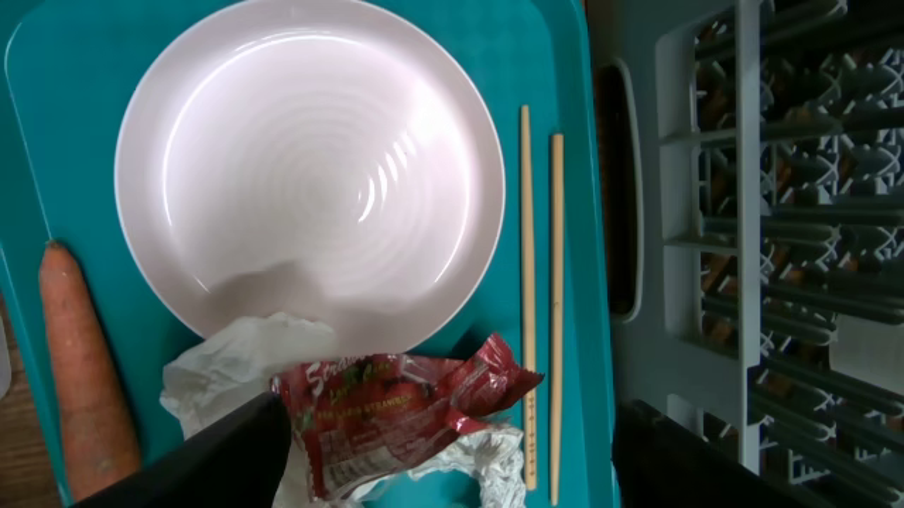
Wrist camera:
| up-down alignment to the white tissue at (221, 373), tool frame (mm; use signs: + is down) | 74 |
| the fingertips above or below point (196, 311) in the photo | below |
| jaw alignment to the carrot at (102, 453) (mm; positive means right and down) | [-163, 104] |
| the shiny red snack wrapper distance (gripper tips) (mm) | 147 |
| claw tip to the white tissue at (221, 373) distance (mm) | 167 |
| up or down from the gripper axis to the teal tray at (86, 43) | up |
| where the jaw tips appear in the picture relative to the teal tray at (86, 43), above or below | below |
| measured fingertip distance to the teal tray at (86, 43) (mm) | 246 |
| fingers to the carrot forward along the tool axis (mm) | 78 |
